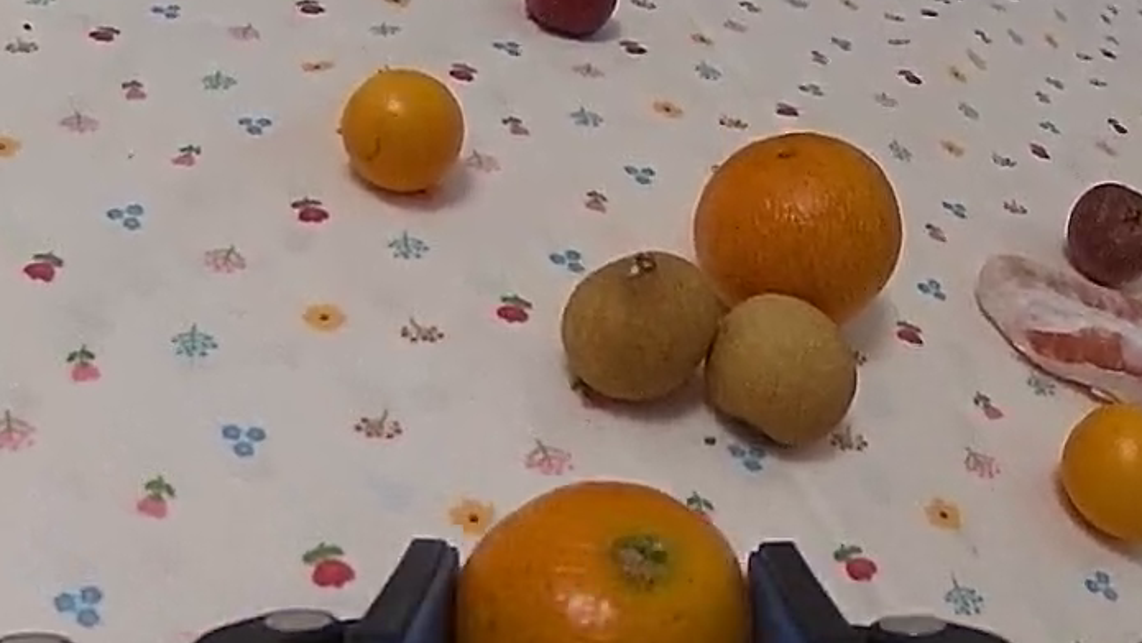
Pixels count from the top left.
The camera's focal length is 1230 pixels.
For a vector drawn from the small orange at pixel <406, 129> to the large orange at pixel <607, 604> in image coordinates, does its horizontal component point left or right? right
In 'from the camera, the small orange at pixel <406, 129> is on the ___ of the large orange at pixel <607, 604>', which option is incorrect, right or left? right
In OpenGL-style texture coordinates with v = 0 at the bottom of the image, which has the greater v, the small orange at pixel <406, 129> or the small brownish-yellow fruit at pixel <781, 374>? the small orange
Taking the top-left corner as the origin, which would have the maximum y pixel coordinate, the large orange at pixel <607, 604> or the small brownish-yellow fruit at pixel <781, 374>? the large orange
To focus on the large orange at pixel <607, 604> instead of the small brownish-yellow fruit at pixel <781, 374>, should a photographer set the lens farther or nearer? nearer
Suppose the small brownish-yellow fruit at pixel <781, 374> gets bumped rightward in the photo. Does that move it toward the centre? no
